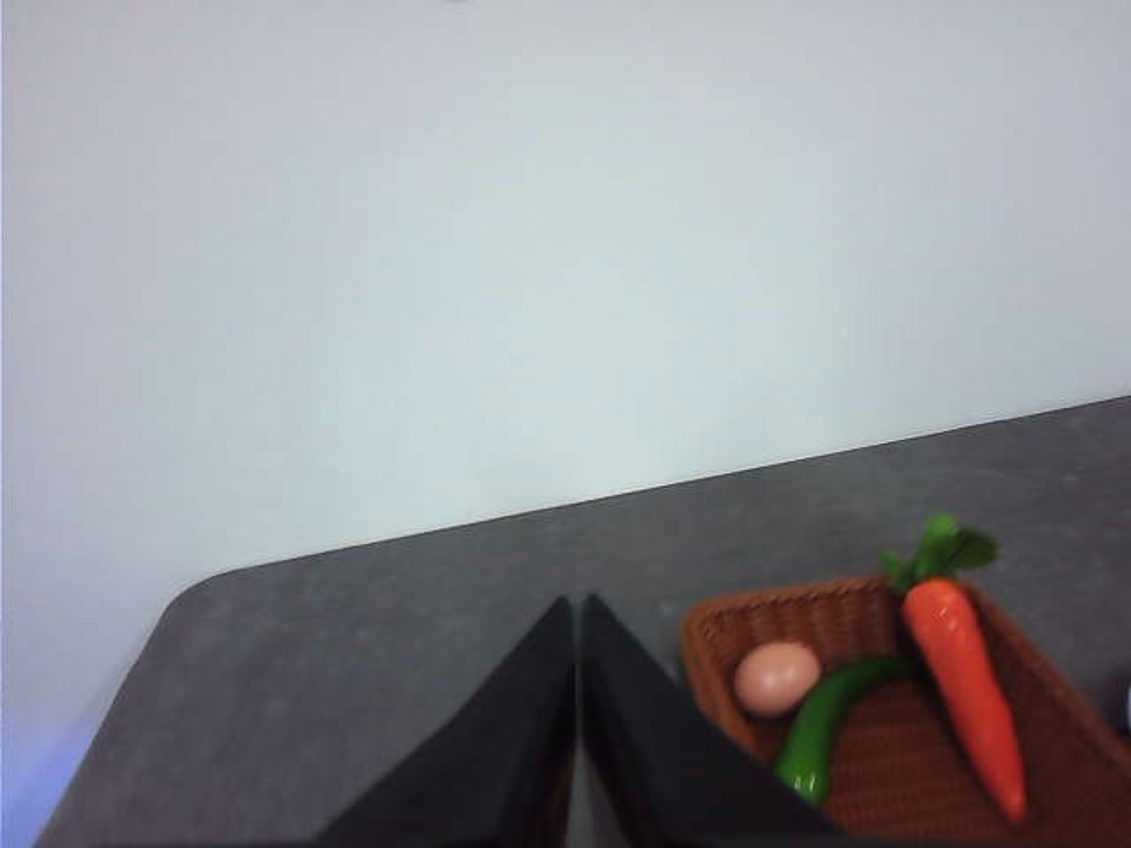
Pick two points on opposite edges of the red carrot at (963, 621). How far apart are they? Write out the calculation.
Physical size: about 16.2 cm
Edge pixels: (929, 523), (1026, 798)
Size in pixels = sqrt((1026 - 929)^2 + (798 - 523)^2) = 292 px
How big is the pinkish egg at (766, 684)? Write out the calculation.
Physical size: about 5.4 cm
Edge pixels: (744, 707), (804, 647)
Size in pixels = sqrt((804 - 744)^2 + (707 - 647)^2) = 85 px
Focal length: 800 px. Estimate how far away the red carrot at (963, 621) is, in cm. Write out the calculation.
Distance from the camera = focal length * physical size / size in pixels = 800 * 16.2 / 292 = 44.4 cm
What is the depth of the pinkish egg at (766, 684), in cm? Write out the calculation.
Distance from the camera = focal length * physical size / size in pixels = 800 * 5.4 / 85 = 50.8 cm
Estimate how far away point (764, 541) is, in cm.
71.2
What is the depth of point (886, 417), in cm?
83.9
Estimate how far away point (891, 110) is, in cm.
71.9
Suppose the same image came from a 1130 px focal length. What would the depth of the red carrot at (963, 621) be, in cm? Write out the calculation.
Distance from the camera = focal length * physical size / size in pixels = 1130 * 16.2 / 292 = 62.7 cm
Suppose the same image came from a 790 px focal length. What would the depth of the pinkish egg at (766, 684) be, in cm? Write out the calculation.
Distance from the camera = focal length * physical size / size in pixels = 790 * 5.4 / 85 = 50.2 cm
